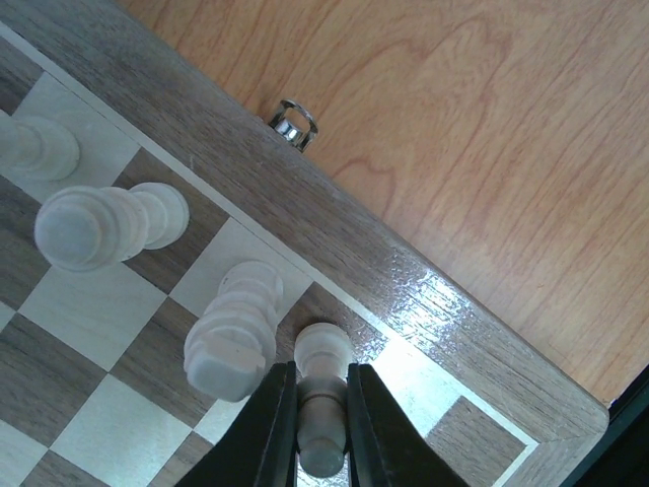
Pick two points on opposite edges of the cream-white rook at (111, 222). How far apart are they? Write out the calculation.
Physical size ≈ 1.5 cm
Endpoints: (110, 186), (113, 263)
Size in pixels = √((113 − 110)² + (263 − 186)²) = 77 px
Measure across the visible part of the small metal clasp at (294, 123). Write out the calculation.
Physical size ≈ 1.4 cm
Endpoints: (277, 109), (312, 139)
Size in pixels = √((312 − 277)² + (139 − 109)²) = 46 px
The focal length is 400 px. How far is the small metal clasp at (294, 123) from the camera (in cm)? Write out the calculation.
Distance = focal length × physical size ÷ size in pixels = 400 × 1.4 ÷ 46 = 12.2 cm
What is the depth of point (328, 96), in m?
0.134
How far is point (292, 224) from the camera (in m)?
0.115
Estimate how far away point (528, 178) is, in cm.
14.4
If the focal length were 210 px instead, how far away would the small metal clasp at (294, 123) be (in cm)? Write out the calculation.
Distance = focal length × physical size ÷ size in pixels = 210 × 1.4 ÷ 46 = 6.4 cm
